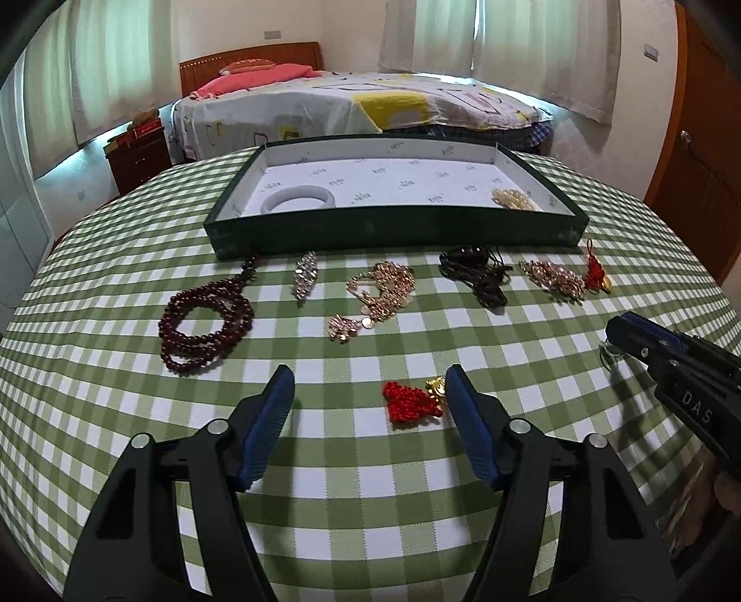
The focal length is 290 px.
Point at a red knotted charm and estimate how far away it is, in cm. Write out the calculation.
Position in the image: (410, 399)
Edges: (386, 406), (433, 395)
Apparent size = sqrt((433 - 386)^2 + (406 - 395)^2) = 48 px
True size ≈ 2.2 cm
Distance = focal length * true size / apparent size = 290 * 2.2 / 48 = 13.3 cm
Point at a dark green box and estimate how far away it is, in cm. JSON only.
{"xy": [394, 228], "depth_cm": 19.8}
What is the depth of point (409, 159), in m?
0.35
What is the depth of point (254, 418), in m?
0.08
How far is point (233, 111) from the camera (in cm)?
77.5
